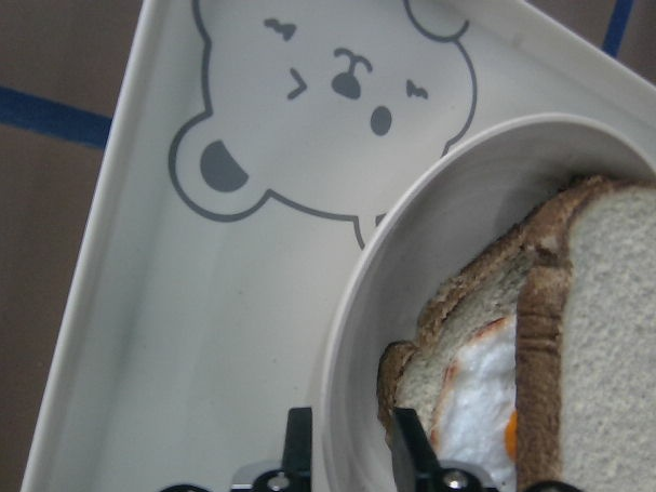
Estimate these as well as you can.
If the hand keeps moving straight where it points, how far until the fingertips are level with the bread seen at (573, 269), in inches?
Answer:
1.1 inches
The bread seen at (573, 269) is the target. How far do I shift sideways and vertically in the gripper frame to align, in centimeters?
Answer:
right 8.2 centimeters / up 5.2 centimeters
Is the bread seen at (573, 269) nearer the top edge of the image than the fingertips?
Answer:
yes
